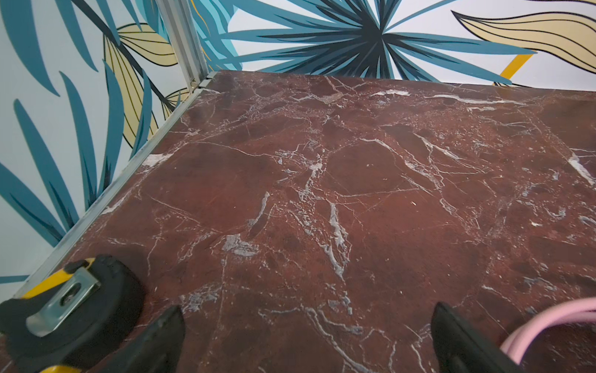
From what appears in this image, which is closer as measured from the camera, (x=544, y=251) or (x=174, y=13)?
(x=544, y=251)

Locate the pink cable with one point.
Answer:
(567, 312)

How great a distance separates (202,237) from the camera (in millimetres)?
222

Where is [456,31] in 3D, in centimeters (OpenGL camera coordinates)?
(22.9, 20.9, -33.9)

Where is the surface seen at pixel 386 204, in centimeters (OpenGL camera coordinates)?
(8.3, -1.6, -23.2)

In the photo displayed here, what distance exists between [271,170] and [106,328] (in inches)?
6.65

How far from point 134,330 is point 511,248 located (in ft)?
0.95

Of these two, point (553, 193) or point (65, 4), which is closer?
point (553, 193)

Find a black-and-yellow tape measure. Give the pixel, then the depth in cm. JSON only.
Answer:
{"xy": [68, 308], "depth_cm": 15.8}

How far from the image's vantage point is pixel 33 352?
0.15 m

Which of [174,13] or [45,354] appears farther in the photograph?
[174,13]

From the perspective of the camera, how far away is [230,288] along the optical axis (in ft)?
0.63

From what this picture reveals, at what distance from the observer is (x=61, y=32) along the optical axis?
25.6cm

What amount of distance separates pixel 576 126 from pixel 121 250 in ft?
1.67

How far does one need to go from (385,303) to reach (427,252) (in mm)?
55

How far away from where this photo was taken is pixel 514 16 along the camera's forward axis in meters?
0.32

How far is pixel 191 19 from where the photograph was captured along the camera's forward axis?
0.40 m

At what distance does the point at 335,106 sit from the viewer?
33.7 cm

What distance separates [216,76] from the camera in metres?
0.41
